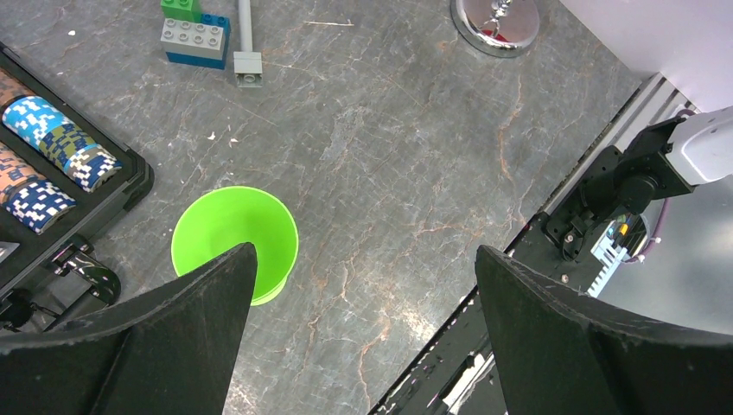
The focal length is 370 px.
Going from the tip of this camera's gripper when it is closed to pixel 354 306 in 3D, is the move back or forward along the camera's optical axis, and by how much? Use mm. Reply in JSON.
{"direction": "forward", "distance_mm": 275}

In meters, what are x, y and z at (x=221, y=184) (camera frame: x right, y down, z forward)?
(-0.173, -0.028, 0.427)

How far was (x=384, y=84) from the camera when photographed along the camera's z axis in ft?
1.681

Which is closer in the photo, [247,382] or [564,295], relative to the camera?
[564,295]

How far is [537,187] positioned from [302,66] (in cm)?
36.3

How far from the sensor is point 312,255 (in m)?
0.429

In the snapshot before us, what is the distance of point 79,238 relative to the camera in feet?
1.098

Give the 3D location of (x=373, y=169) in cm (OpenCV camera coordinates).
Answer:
(0.2, -5.0, 47.5)

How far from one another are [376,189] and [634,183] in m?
0.300

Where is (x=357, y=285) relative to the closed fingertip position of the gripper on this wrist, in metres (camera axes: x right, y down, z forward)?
(-0.015, 0.070, 0.282)

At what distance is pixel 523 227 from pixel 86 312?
0.501 metres

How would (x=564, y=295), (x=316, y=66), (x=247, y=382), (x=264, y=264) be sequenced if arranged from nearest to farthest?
(x=564, y=295)
(x=264, y=264)
(x=247, y=382)
(x=316, y=66)

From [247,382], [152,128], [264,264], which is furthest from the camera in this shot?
[152,128]

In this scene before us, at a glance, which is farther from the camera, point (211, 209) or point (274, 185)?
point (274, 185)

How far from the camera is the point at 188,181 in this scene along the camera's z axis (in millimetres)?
419

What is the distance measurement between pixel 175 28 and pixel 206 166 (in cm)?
16.1

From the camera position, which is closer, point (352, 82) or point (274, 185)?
point (274, 185)

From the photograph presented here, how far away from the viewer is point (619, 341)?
6.4cm

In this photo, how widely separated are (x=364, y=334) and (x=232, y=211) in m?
0.217

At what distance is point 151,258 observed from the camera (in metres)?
0.389

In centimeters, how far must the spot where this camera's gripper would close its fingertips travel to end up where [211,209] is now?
16.7

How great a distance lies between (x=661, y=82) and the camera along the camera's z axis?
2.113 ft

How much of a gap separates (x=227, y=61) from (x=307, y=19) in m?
0.128

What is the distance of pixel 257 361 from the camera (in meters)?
0.387

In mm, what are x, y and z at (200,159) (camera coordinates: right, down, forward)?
(-198, -57, 428)

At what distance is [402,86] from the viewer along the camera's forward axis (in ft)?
1.702

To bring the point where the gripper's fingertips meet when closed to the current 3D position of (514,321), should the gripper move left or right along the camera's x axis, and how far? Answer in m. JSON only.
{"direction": "right", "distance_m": 0.044}
